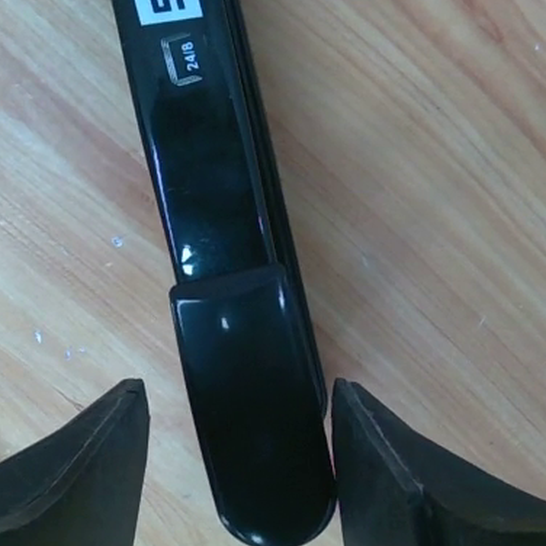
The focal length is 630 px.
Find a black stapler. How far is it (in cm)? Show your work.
Location: (254, 379)
Edge pixels: (174, 265), (291, 239)
Span in the image = sqrt((291 - 174)**2 + (265 - 239)**2) = 120 px
Physical span ~ 2.6 cm
Depth = focal length * physical span / span in the image = 630 * 2.6 / 120 = 13.7 cm
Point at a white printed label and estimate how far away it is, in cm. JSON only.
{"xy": [160, 9], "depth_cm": 12.9}
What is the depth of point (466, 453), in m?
0.210
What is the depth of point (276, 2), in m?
0.165
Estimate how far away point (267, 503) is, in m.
0.135
